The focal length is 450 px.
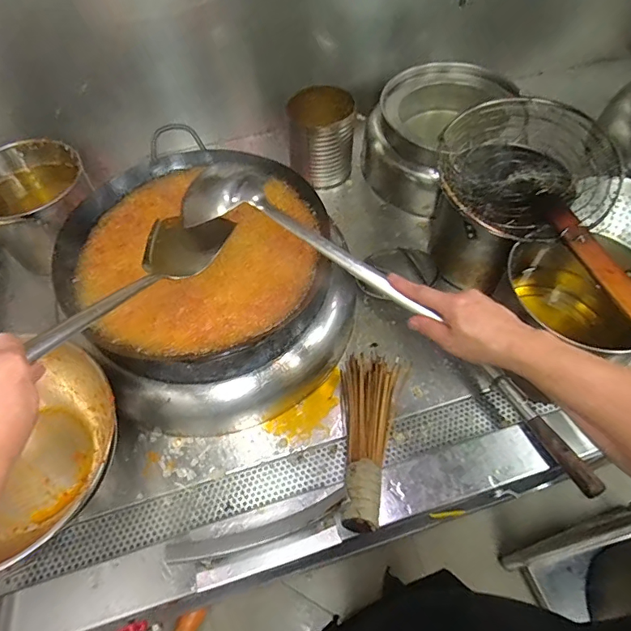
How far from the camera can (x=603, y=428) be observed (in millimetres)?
436

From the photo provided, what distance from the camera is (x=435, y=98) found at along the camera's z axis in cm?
108.5

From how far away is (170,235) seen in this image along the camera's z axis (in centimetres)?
66.6

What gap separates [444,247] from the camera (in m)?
0.952

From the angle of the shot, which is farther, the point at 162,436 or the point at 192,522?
the point at 162,436

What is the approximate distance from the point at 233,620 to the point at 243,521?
853 mm

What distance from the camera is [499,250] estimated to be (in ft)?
2.671

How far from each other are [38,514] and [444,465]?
0.611 m

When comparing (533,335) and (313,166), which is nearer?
(533,335)

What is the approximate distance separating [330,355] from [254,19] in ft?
3.599

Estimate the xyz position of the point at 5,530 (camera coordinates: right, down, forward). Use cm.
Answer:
(-45.6, 31.5, 67.3)

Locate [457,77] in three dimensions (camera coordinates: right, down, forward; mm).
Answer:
(338, -569, 1076)

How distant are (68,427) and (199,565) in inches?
12.67

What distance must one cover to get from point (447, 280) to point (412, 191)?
25.0 centimetres

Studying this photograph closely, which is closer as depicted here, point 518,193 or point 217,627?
point 518,193

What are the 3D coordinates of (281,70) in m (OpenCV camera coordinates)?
(-0.107, -0.770, 1.417)

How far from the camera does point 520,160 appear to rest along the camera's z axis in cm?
88.0

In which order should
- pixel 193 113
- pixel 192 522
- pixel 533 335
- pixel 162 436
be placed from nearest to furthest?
1. pixel 533 335
2. pixel 192 522
3. pixel 162 436
4. pixel 193 113

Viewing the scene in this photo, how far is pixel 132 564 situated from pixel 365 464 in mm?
373

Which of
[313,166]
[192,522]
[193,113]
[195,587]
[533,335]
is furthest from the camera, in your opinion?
[193,113]

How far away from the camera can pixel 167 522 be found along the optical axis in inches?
28.03

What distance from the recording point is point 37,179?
0.983 meters

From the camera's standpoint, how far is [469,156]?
883mm
